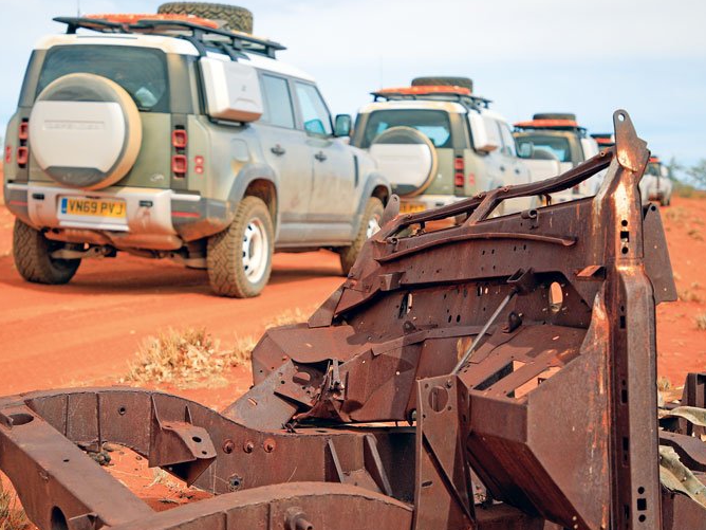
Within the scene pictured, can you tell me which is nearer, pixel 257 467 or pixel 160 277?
pixel 257 467

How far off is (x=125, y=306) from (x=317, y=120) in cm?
380

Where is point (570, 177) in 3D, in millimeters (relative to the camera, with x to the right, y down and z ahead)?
(704, -284, 3582)

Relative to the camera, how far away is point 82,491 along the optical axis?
9.14ft

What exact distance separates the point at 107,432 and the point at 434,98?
15591mm

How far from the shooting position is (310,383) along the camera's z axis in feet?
14.5

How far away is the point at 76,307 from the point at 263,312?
1.85 m

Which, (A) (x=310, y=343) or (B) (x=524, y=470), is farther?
(A) (x=310, y=343)

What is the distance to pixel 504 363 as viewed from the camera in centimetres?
331

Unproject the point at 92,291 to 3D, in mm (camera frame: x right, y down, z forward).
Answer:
(-2941, 297, 12087)

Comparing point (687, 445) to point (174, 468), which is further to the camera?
point (687, 445)

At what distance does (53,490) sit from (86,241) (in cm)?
871

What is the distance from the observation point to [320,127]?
43.4ft

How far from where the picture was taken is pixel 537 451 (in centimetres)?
282

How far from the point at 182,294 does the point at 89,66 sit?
2682 millimetres

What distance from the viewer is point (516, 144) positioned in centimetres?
2205

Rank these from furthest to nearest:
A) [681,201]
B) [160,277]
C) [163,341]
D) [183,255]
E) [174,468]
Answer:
[681,201] → [160,277] → [183,255] → [163,341] → [174,468]

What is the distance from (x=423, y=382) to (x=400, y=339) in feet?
3.60

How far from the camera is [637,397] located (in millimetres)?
2909

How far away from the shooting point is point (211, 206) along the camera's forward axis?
10689 millimetres

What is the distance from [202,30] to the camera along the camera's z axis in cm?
1116

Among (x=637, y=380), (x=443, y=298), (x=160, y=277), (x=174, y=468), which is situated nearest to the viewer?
(x=637, y=380)

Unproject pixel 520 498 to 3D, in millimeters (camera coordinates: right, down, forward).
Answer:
(492, 687, 3206)
